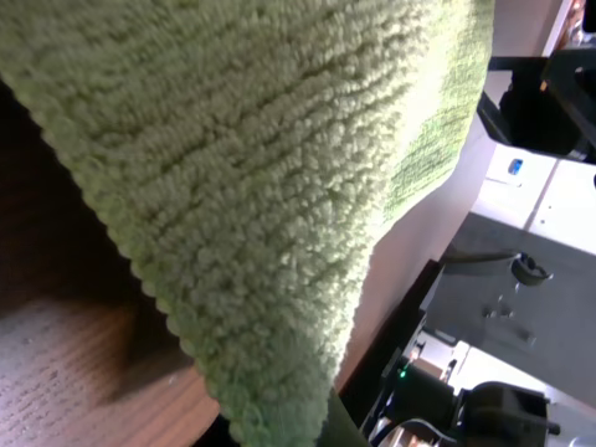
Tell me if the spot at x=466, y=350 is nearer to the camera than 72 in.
no
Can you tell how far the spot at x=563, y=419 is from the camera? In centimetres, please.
37.0
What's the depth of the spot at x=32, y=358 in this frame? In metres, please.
0.076
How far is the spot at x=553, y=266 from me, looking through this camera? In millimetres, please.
3289
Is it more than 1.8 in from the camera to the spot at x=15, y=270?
yes
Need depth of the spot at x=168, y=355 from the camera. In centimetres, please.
11.5
